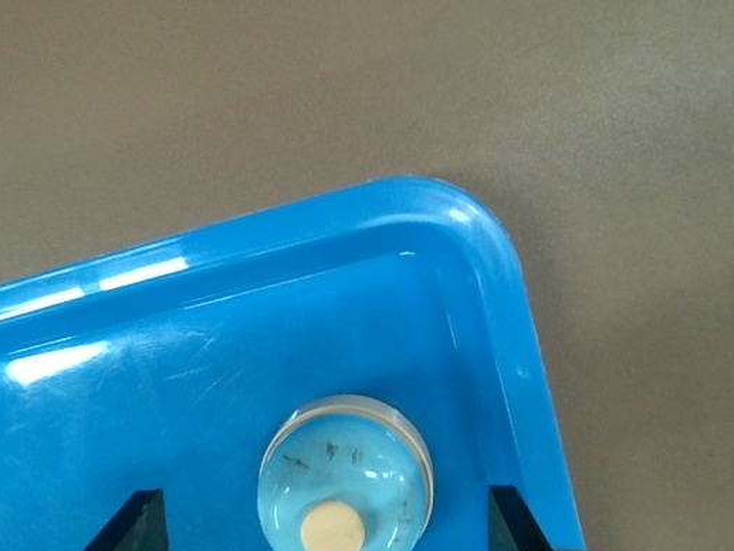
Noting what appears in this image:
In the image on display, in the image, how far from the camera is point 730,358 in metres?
0.195

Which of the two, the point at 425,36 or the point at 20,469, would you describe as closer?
the point at 425,36

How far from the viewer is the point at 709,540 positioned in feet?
0.654

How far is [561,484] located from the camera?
173 millimetres

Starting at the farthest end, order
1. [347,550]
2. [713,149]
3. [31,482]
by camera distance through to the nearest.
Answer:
[31,482]
[713,149]
[347,550]

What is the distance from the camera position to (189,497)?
215mm

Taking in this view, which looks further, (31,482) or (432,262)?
(31,482)

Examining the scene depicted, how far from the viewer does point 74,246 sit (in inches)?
8.51

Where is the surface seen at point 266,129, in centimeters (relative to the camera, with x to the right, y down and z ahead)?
(-3.8, -5.4, 20.6)

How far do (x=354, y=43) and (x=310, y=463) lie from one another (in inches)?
5.82

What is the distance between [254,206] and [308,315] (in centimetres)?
4.6

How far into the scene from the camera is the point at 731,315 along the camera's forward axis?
0.638ft

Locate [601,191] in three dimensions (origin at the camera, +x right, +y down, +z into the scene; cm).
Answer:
(8.3, -3.0, 19.6)

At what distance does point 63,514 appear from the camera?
22.1 centimetres

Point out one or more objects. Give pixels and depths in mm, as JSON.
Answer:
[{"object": "blue tray", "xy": [189, 351], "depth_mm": 211}, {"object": "light-blue dome bell", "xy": [345, 487], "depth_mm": 170}]

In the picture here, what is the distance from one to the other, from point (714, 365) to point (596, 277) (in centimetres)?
5.3

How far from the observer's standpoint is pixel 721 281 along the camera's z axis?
0.194 m

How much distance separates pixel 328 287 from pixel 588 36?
127 millimetres
